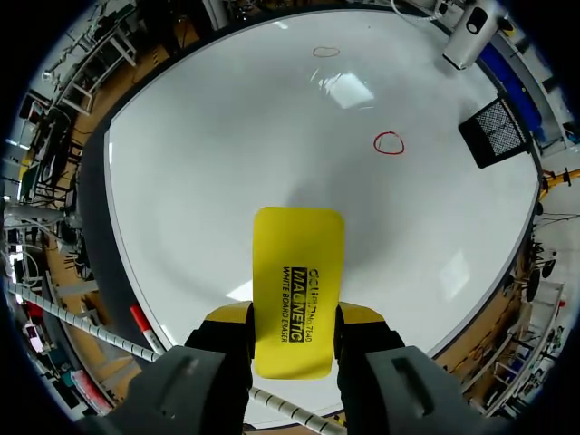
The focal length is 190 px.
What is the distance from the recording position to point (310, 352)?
8.8cm

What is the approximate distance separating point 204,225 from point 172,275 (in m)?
0.07

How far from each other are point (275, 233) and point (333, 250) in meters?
0.03

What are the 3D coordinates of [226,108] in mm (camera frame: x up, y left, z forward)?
(133, 80, 184)

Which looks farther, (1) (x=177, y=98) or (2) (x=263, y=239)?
(1) (x=177, y=98)

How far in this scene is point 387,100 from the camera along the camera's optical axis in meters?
0.18

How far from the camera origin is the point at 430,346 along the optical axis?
0.16m

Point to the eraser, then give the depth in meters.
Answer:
(298, 290), 0.091 meters

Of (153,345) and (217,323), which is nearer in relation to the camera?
(217,323)

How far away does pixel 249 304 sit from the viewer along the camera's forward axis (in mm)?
92

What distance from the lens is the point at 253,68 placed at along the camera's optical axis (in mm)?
188

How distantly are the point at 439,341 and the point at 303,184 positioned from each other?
259 millimetres

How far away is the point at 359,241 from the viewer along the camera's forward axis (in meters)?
0.17

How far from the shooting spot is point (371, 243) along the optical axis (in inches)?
6.62

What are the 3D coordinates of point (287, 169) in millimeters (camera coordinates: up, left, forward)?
(50, 7, 175)

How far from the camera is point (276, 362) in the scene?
0.09 m

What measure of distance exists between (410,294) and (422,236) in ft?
0.20

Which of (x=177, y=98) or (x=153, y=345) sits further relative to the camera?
(x=177, y=98)
